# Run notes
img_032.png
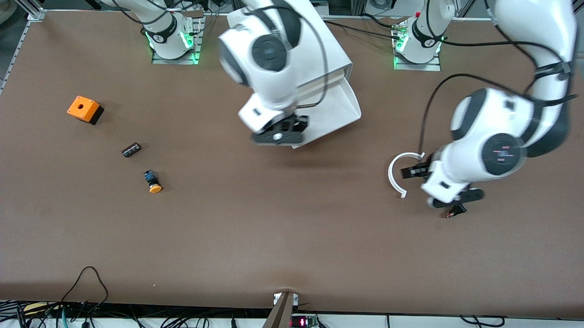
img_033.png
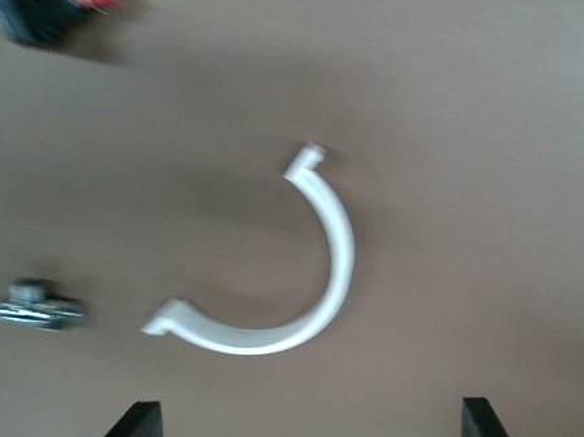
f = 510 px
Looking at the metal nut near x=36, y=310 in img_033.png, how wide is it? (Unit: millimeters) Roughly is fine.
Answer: ~39 millimeters
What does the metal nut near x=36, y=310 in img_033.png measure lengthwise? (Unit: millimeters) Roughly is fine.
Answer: ~67 millimeters
